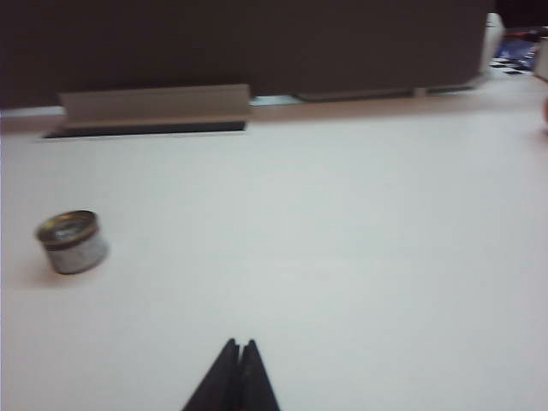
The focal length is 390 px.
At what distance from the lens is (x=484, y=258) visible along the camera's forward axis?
34.2 centimetres

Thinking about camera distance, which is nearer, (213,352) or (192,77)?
(213,352)

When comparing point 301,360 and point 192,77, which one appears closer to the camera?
point 301,360

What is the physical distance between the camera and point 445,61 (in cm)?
69.1

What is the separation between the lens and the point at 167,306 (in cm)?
32.0

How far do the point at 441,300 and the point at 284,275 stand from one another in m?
0.128

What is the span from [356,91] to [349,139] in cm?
17.9

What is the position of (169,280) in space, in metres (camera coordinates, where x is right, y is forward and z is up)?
(-0.097, 0.348, -0.068)

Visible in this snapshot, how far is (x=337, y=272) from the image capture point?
34.0cm

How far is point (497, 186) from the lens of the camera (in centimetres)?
44.5

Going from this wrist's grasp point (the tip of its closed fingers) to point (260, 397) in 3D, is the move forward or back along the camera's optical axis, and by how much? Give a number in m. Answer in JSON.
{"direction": "back", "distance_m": 0.018}

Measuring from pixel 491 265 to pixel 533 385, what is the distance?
11.6cm

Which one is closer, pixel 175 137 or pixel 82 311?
pixel 82 311

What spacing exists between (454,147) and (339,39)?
11.24 inches

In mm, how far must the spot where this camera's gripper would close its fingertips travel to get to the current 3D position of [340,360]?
190

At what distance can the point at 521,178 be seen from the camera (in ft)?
1.492

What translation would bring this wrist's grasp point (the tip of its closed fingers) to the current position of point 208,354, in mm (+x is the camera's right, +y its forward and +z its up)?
(-41, 182, -69)

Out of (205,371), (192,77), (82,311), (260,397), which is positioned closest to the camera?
(260,397)

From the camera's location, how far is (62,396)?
0.258 m

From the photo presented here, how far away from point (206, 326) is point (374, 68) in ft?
1.892

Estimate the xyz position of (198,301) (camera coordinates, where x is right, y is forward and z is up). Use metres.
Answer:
(-0.067, 0.323, -0.081)

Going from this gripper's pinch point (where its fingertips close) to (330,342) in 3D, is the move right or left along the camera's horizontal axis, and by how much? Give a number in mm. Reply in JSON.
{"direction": "right", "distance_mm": 45}

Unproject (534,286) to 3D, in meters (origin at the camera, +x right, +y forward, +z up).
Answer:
(0.203, 0.309, -0.065)

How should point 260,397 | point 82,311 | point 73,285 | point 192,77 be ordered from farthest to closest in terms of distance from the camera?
point 192,77 → point 73,285 → point 82,311 → point 260,397

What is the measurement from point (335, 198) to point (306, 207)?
3.8cm

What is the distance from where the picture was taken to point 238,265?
1.174 feet

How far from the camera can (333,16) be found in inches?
25.94
